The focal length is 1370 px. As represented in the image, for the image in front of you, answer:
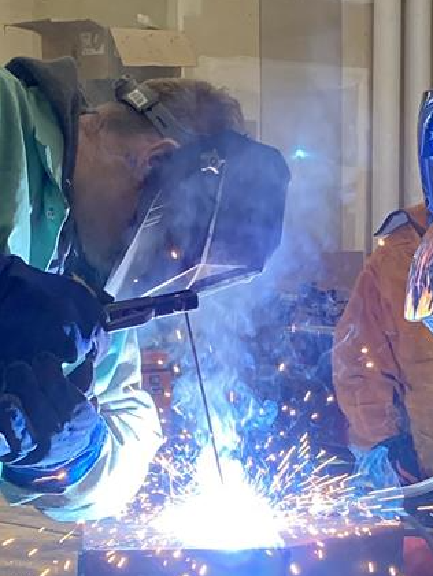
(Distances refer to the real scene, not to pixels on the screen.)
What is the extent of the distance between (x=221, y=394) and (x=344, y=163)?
190 centimetres

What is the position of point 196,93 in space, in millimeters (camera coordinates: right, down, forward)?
(-29, -282, 2018)

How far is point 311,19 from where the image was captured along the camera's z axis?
19.0 feet

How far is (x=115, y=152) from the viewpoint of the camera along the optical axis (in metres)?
1.97

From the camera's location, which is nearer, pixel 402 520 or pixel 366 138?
pixel 402 520

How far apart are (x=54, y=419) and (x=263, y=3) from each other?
4099 mm

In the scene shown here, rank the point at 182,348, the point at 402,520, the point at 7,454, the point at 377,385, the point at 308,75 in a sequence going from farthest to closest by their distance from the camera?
the point at 308,75, the point at 182,348, the point at 377,385, the point at 402,520, the point at 7,454

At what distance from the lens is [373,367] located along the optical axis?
12.1 ft

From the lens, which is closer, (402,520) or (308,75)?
(402,520)

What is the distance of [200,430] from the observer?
3116 millimetres

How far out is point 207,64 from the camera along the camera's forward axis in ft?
17.7

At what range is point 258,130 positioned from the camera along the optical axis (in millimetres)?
5526

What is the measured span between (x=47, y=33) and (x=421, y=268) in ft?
10.2

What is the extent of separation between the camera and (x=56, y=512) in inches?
87.7

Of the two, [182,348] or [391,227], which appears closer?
[391,227]

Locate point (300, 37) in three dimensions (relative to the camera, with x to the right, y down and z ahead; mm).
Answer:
(348, -1030, 5721)

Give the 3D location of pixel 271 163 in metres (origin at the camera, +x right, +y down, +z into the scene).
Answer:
(0.08, -0.18, 2.01)

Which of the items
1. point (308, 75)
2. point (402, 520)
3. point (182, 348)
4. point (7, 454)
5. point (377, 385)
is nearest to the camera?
point (7, 454)

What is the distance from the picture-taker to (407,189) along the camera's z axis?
593 centimetres

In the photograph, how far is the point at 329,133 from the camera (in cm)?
583

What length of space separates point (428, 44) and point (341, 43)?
41 cm

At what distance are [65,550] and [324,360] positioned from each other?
2.10 metres

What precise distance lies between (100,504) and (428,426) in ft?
5.09
